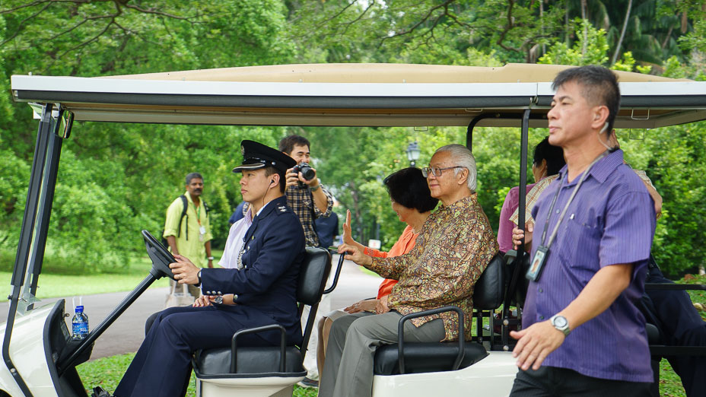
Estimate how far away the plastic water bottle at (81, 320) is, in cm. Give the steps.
Opposite edges: (78, 305), (81, 339)
True size ≈ 17.6 cm
Size in the image = √((81 - 78)² + (339 - 305)²) = 34 px
Focal length ≈ 780 px
Depth = focal length × true size / size in the image = 780 × 17.6 / 34 = 403.8 cm
